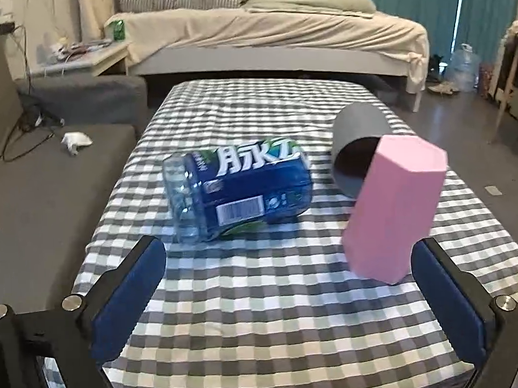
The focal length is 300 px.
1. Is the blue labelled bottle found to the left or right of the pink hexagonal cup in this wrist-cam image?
left
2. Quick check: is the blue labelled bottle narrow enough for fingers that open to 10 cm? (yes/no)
yes
